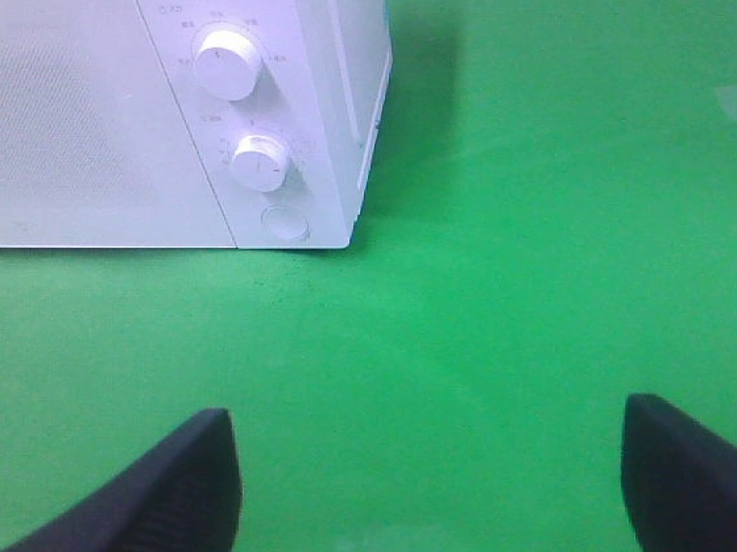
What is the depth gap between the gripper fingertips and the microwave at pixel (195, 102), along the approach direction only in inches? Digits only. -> 12.8
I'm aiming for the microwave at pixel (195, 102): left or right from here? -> left
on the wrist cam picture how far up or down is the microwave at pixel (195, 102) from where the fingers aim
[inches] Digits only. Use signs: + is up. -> 1.0
